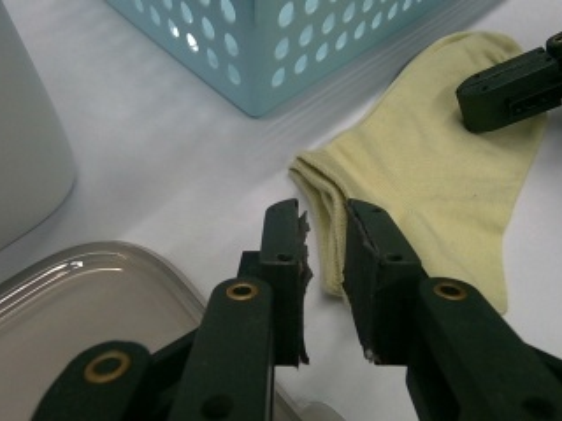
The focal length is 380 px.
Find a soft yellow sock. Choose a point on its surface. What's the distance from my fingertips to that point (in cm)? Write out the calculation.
Where the fingertips would meet: at (317, 217), depth ≈ 11.2 cm
Soft yellow sock: at (439, 172), depth ≈ 17.2 cm
Forward = object depth - fingertip depth = 17.2 - 11.2 = 6.0 cm
Right of the fingertips ≈ 6.1 cm
Down from the fingertips ≈ -1.9 cm
Straight-line distance = √(forward² + right² + down²) = √(6.0² + 6.1² + (-1.9)²) = 8.8 cm
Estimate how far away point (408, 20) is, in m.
0.237
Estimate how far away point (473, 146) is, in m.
0.183
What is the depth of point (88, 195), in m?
0.158
